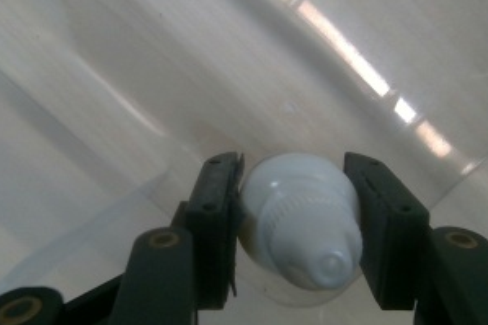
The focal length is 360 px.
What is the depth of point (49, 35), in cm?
14.5
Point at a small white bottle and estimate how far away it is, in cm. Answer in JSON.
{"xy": [299, 234], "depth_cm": 7.1}
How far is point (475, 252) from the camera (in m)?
0.065
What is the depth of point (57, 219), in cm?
16.0
